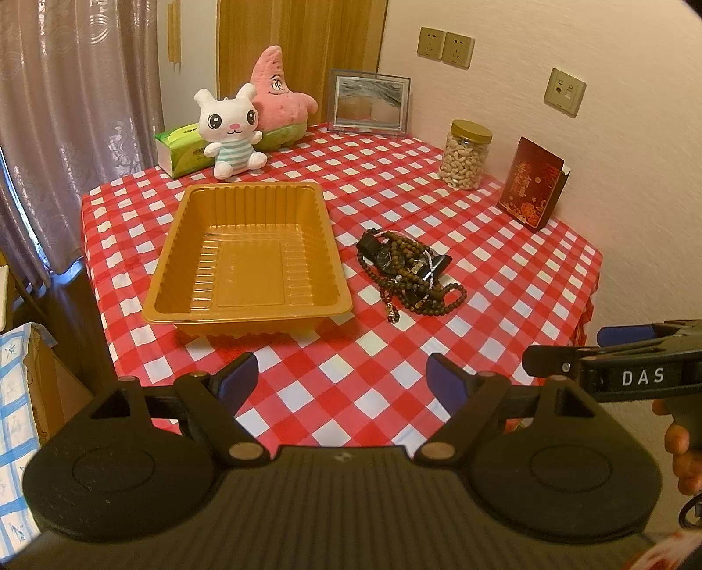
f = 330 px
true distance the red box at column 531, row 191 to the white bunny plush at column 231, row 132 (inches):
23.7
the red box at column 531, row 191 camera depth (inches):
22.1
depth reading for the empty gold plastic tray at column 250, row 259 (inches):
17.8
the pink star plush at column 281, row 101 camera depth (inches):
25.3
camera depth of point column 523, row 226 (inches):
23.9
lens-to-green tissue pack at column 182, row 151 distance (inches):
22.4
the red checked tablecloth at column 351, row 386 depth value (inches):
13.1
which farther the white bunny plush at column 231, row 132 or point column 350, row 63:
point column 350, row 63
